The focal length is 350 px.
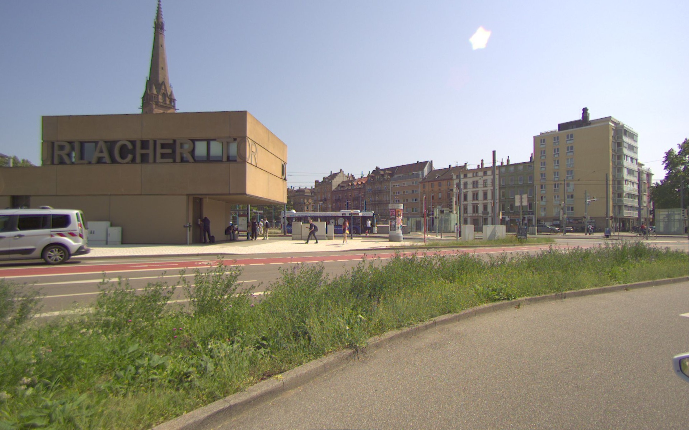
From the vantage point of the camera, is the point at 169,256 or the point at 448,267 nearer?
the point at 448,267

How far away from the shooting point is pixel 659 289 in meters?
7.68

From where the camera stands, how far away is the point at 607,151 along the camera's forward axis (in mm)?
77078

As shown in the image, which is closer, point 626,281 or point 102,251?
point 626,281

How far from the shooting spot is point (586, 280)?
764 cm

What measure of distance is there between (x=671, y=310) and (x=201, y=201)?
22390mm

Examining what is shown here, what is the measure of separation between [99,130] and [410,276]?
22.8 meters

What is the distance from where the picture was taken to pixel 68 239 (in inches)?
460

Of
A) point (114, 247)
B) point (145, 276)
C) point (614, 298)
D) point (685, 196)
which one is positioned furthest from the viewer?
point (685, 196)

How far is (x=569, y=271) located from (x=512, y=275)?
1.52 metres

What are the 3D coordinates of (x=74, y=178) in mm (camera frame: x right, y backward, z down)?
(-16382, -21260, -2251)

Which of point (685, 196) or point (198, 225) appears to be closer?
point (198, 225)

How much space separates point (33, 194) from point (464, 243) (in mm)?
26622

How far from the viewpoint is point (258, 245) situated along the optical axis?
19644 mm

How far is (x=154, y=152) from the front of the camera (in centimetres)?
2080

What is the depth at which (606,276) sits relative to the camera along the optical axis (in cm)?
794

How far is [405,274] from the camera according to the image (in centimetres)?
569

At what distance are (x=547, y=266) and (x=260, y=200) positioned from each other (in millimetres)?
23084

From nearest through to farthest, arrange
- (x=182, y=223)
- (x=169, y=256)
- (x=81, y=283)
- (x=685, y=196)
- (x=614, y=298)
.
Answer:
(x=614, y=298), (x=81, y=283), (x=169, y=256), (x=182, y=223), (x=685, y=196)

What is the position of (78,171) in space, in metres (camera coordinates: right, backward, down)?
(-16.19, -21.28, -2.65)

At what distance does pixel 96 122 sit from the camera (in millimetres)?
21135

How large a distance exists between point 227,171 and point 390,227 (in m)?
12.8

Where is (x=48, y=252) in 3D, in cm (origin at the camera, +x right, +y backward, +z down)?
(-966, -1143, 109)
